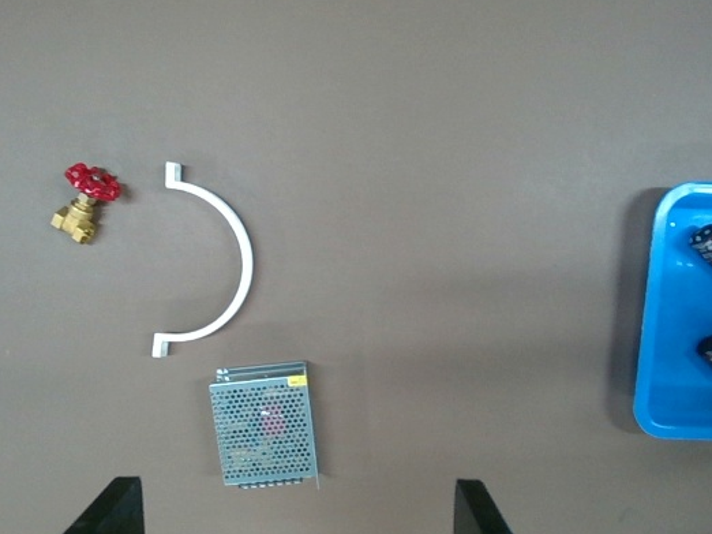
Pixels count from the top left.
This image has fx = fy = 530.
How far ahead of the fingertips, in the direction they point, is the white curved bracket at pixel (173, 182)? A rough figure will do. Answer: About 0.37 m
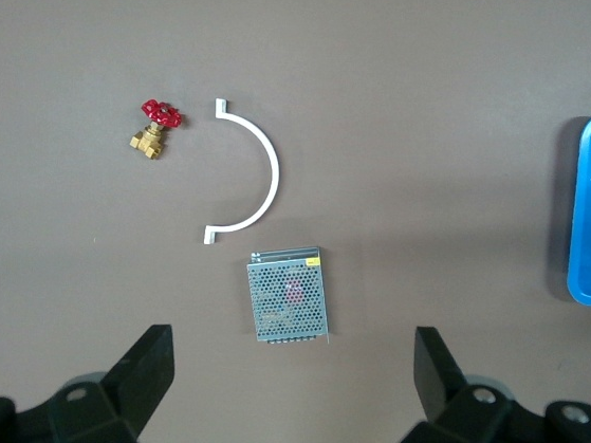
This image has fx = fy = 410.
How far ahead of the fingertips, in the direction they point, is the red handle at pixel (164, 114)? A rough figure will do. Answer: About 0.38 m
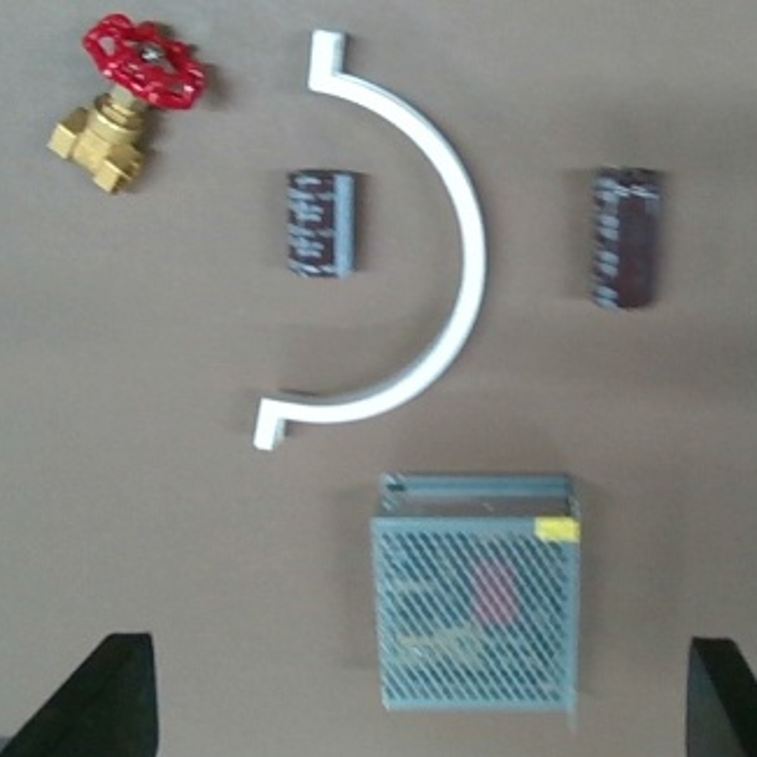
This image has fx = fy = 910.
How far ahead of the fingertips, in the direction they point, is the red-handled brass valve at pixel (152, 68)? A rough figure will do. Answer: About 0.23 m
